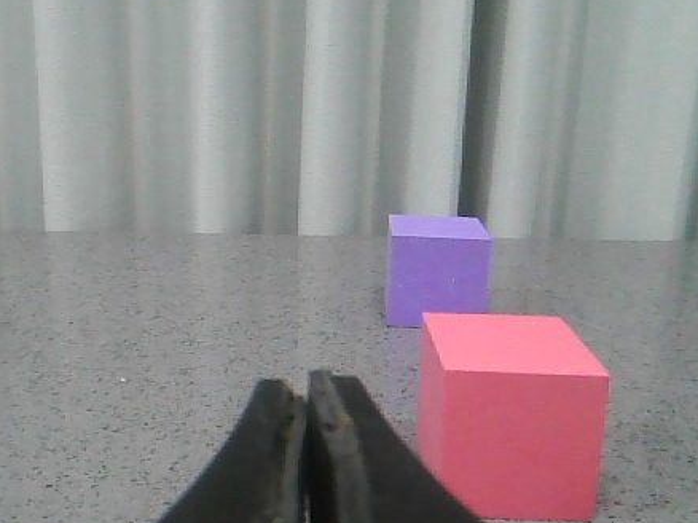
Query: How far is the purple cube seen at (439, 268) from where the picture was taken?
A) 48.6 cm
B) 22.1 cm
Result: A) 48.6 cm
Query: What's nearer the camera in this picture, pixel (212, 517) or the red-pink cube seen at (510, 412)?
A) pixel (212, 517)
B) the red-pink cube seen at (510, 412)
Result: A) pixel (212, 517)
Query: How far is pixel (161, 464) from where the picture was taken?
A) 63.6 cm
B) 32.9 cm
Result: B) 32.9 cm
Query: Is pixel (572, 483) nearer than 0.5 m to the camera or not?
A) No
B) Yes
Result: B) Yes
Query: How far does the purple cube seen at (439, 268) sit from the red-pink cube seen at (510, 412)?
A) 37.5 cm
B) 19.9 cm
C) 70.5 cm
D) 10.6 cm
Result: B) 19.9 cm
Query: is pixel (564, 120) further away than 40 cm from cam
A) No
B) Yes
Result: B) Yes
